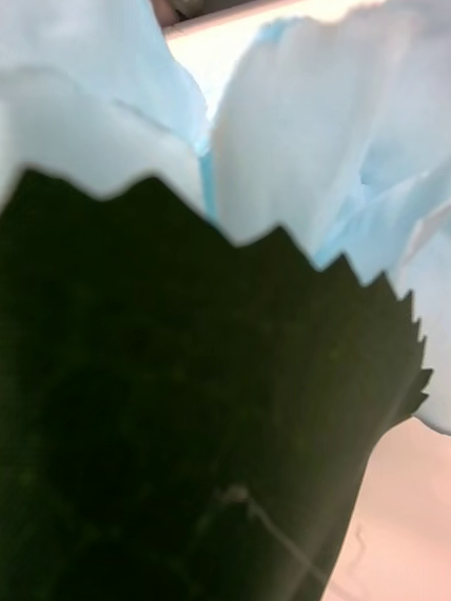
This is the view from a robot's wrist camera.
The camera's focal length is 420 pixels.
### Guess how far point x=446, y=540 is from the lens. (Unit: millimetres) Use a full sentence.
Point x=446, y=540 lies at roughly 260 millimeters from the camera.

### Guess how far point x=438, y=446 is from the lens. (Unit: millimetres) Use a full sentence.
Point x=438, y=446 lies at roughly 270 millimeters from the camera.

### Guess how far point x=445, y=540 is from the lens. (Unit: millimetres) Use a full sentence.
Point x=445, y=540 lies at roughly 261 millimeters from the camera.

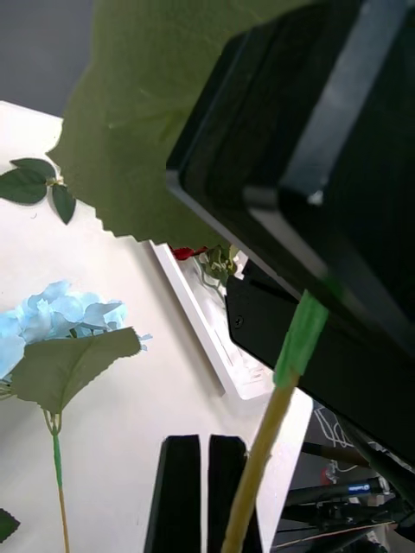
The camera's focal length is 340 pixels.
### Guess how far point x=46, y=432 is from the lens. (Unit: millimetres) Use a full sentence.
Point x=46, y=432 lies at roughly 312 millimeters from the camera.

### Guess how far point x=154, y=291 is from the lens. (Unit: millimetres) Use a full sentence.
Point x=154, y=291 lies at roughly 533 millimeters from the camera.

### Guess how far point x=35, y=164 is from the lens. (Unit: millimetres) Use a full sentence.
Point x=35, y=164 lies at roughly 432 millimeters from the camera.

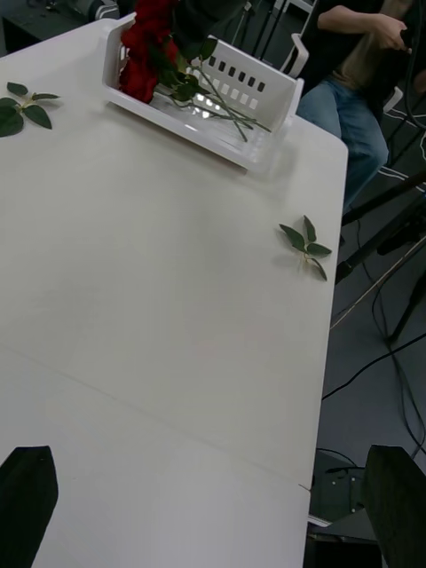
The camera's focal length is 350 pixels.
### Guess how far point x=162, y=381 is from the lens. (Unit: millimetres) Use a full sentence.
Point x=162, y=381 lies at roughly 399 millimeters from the camera.

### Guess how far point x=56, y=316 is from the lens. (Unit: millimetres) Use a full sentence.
Point x=56, y=316 lies at roughly 400 millimeters from the camera.

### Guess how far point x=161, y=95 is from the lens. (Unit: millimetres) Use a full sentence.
Point x=161, y=95 lies at roughly 736 millimeters from the camera.

